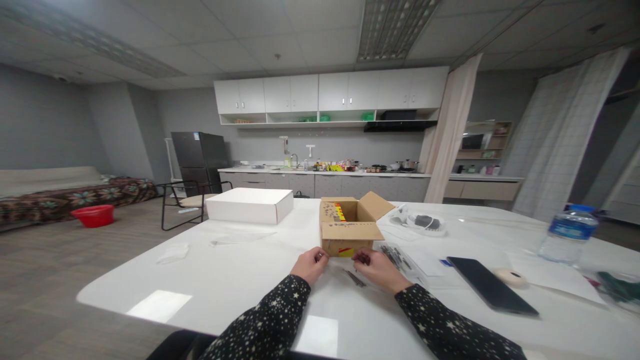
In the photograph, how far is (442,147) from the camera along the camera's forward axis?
81.36 inches

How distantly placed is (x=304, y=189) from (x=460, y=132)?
2.180 meters

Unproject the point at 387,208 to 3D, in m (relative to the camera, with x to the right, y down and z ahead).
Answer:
(0.193, 0.099, 0.444)

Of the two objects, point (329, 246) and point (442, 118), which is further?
point (442, 118)

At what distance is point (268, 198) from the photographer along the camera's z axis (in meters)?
0.716

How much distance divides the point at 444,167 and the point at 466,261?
2.029m

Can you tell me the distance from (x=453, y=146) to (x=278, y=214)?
2305 mm

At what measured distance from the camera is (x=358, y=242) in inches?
18.18

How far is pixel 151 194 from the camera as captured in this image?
3.727 m

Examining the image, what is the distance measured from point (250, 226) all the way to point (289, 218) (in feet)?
0.569

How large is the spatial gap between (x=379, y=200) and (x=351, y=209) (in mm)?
181

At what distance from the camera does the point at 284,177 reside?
2470mm

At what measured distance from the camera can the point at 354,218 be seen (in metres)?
0.662

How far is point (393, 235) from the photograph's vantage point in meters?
0.613

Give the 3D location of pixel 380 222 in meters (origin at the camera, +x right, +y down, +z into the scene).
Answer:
(0.282, 0.250, 0.731)

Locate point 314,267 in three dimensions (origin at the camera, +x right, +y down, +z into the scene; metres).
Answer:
(-0.012, 0.271, 0.378)

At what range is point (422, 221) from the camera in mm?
635

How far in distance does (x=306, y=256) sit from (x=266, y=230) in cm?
31.5

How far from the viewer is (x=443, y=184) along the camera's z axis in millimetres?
2106
